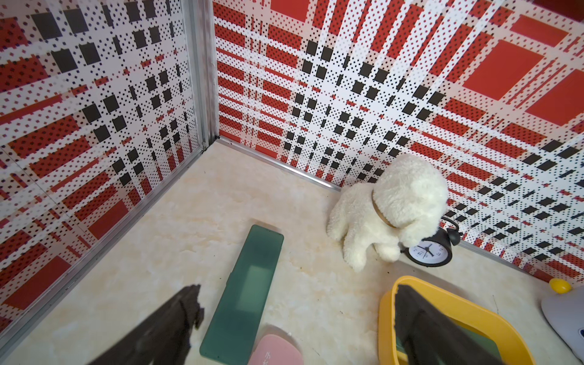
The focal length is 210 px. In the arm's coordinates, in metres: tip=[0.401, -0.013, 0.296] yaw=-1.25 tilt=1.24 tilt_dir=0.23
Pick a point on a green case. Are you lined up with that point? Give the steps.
Green case: at (230, 336)
Spot straight below the gripper: (245, 357)
Gap right in the image ≈ -0.024 m
Gap up in the image ≈ 0.022 m
Image right, in the arm's axes = (cos(yaw), sin(yaw)) = (cos(-1.25), sin(-1.25)) = (0.315, -0.949)
Image up, in the arm's axes = (-sin(yaw), cos(yaw)) = (0.949, 0.315)
Move = gap right × image right + gap up × image up = -0.024 × (0.315, -0.949) + 0.022 × (0.949, 0.315) = (0.013, 0.030) m
Target = tip + move = (0.401, -0.013) + (0.013, 0.030) = (0.414, 0.017) m
Distance to move = √(0.013² + 0.030²) = 0.033 m
Lined up (within 0.02 m)? 0.033 ≥ 0.02, so no
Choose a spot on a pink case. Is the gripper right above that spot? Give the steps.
Pink case: at (274, 351)
Spot straight below the gripper: (245, 357)
Gap right in the image ≈ 0.043 m
Gap up in the image ≈ 0.008 m
Image right, in the arm's axes = (cos(yaw), sin(yaw)) = (cos(-1.25), sin(-1.25)) = (0.315, -0.949)
Image up, in the arm's axes = (-sin(yaw), cos(yaw)) = (0.949, 0.315)
Move = gap right × image right + gap up × image up = 0.043 × (0.315, -0.949) + 0.008 × (0.949, 0.315) = (0.021, -0.038) m
Target = tip + move = (0.401, -0.013) + (0.021, -0.038) = (0.422, -0.051) m
Distance to move = √(0.021² + (-0.038)²) = 0.043 m
Lined up (within 0.02 m)? 0.043 ≥ 0.02, so no
